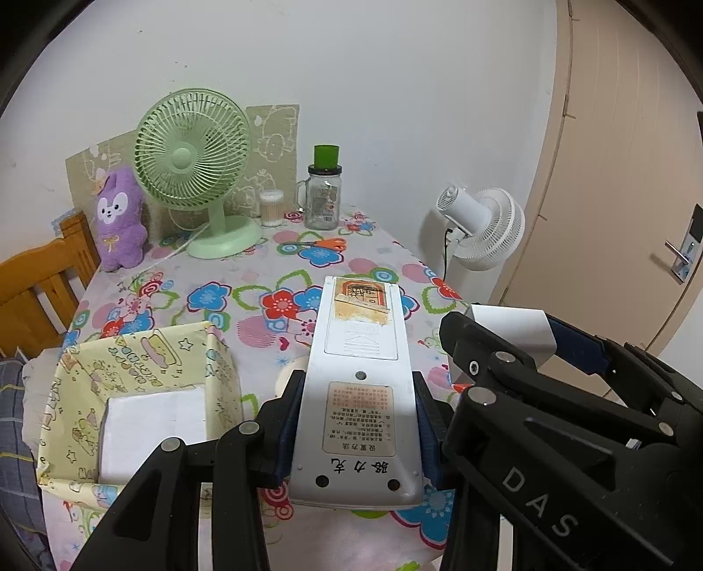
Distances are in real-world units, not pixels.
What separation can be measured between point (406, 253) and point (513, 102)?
834 millimetres

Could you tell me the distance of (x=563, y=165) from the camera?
2.530 feet

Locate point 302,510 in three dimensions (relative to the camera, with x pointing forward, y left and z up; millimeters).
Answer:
(187, 46, -180)

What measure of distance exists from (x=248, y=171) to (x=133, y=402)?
54.3cm

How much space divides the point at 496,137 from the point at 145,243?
116.4cm

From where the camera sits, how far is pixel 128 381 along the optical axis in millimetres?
210

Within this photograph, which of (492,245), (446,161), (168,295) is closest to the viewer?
(168,295)

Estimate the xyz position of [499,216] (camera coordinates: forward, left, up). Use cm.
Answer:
(69.1, -43.2, 26.9)

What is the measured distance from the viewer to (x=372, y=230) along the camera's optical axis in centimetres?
60.6

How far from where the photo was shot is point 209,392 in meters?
0.168

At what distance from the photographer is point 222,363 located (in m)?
0.213

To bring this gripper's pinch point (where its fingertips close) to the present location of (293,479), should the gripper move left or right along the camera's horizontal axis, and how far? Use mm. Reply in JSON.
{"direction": "left", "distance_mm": 19}

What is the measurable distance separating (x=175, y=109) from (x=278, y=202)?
0.327 m

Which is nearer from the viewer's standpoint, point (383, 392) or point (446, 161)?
point (383, 392)

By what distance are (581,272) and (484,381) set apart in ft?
3.979

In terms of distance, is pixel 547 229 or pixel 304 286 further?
pixel 547 229

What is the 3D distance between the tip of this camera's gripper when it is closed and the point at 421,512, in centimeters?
17.6

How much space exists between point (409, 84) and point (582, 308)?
108.9cm

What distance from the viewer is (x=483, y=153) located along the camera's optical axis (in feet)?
2.559

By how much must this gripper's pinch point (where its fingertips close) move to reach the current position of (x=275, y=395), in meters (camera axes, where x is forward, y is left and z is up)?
(0.146, 0.086, -0.063)

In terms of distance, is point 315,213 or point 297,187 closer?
point 315,213

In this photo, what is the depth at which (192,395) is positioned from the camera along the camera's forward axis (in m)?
0.248

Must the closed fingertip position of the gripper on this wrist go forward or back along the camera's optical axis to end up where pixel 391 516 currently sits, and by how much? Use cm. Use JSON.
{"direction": "forward", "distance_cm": 5.7}

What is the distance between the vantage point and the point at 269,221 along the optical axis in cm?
58.1

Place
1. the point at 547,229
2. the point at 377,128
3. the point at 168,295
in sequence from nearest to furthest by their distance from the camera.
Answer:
the point at 168,295
the point at 377,128
the point at 547,229

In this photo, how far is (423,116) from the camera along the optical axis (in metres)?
0.622

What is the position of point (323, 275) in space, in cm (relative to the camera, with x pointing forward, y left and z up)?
(45.2, 5.2, 5.4)
